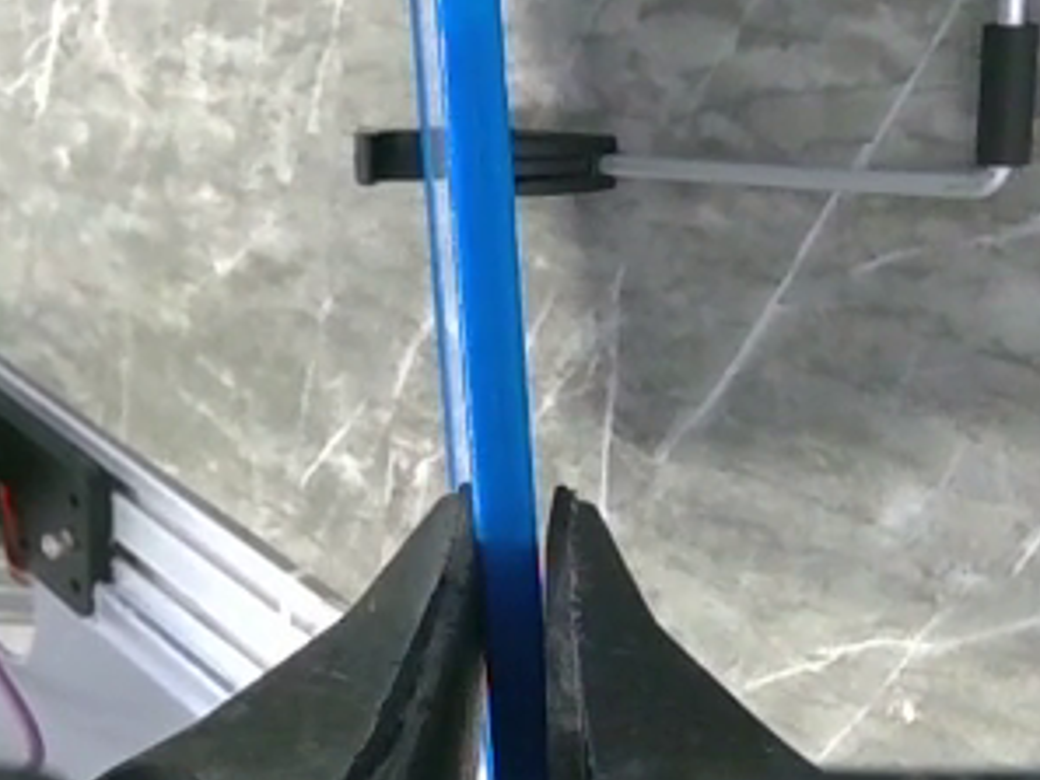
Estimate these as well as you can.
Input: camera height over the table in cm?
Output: about 25.6 cm
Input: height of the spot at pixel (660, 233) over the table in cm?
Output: about 0.0 cm
